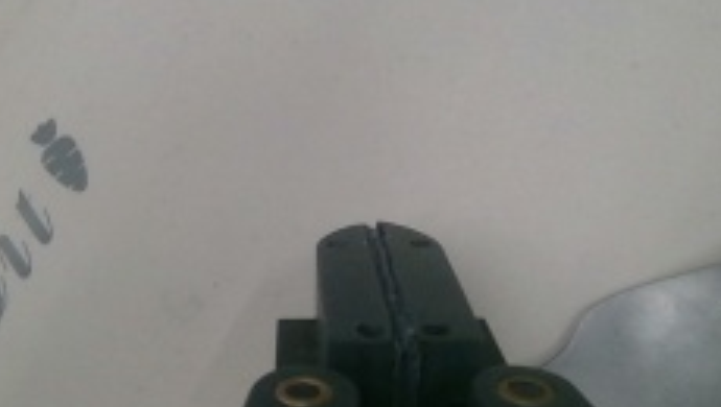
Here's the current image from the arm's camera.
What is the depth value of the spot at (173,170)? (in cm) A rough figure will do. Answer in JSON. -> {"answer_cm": 13}
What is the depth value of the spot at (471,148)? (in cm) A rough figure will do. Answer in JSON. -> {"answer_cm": 12}
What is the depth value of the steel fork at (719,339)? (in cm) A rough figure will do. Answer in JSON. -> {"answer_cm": 10}
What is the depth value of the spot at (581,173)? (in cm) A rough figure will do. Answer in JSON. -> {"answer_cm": 12}
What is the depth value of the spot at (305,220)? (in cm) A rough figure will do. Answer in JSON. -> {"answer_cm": 12}
